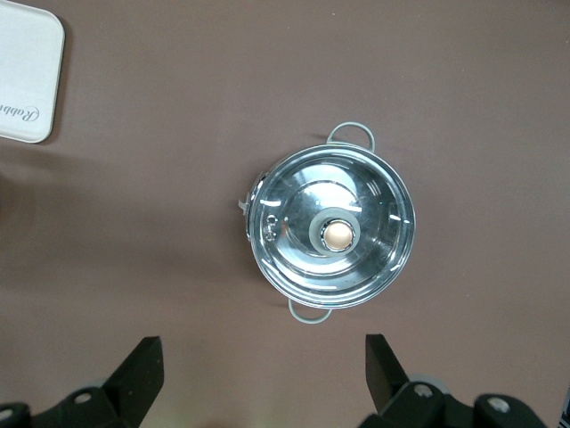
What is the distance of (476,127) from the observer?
0.611m

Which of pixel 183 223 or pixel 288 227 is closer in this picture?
pixel 288 227

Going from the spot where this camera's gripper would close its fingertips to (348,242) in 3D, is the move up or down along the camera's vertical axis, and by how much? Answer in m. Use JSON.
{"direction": "up", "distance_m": 0.025}

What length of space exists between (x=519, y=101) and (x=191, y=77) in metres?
0.579

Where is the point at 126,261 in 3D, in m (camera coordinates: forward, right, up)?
(0.628, -0.295, -0.085)

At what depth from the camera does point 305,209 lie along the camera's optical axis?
0.578 meters

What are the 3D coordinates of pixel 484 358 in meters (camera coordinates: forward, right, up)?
(0.662, 0.382, -0.278)

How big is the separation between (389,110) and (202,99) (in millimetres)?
328

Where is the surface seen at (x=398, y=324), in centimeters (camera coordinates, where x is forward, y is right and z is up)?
(65.1, 21.1, -20.6)

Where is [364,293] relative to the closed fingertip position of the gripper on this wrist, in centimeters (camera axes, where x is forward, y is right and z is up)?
(35.1, 12.7, -5.7)

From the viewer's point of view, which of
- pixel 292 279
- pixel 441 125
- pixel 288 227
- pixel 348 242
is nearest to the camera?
pixel 348 242

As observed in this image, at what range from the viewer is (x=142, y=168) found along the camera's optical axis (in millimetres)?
610

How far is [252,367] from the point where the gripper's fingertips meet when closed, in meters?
0.546

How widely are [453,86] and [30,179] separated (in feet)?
2.516

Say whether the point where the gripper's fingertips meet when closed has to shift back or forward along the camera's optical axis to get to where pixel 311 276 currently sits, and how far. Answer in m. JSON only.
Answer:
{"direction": "forward", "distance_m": 0.395}

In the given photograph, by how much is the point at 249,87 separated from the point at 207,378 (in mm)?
543

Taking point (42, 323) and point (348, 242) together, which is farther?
point (42, 323)

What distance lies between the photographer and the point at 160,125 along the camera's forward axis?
1.974 ft

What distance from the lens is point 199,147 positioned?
0.608m

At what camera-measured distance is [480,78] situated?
60.1cm

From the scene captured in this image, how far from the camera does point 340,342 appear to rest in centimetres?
65.4

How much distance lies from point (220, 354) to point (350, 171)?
41.6cm

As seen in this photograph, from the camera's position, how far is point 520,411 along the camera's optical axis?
9.2cm

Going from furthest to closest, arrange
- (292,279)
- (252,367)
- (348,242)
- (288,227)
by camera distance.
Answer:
(252,367) > (288,227) > (292,279) > (348,242)

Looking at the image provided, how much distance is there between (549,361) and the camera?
0.665m

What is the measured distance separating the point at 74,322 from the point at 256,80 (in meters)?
0.555
